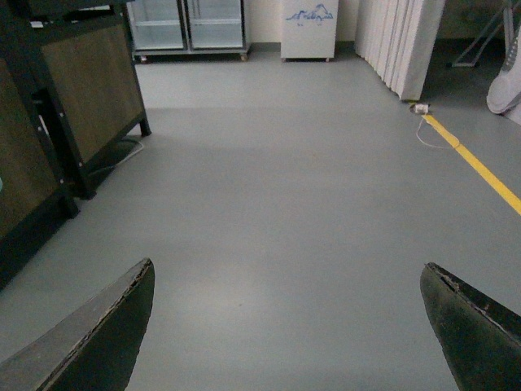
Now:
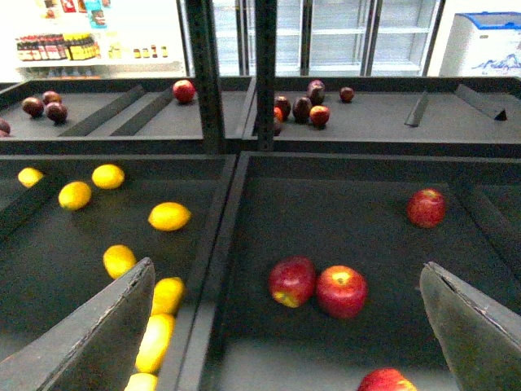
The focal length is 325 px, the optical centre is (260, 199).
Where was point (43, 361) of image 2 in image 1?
on the gripper
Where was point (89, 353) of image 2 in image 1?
on the gripper
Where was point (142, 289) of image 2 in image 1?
on the gripper
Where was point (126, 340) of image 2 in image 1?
on the gripper
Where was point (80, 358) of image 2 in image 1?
on the gripper
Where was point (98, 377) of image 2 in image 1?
on the gripper
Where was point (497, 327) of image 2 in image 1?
on the gripper
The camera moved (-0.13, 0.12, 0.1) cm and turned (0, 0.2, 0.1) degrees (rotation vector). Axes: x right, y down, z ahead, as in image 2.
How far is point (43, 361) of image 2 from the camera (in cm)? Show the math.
Match in image 1: it moves with the camera, so can't triangulate
Depth ≈ 6.1 cm
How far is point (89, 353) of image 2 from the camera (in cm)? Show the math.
Match in image 1: it moves with the camera, so can't triangulate
Depth ≈ 6.8 cm
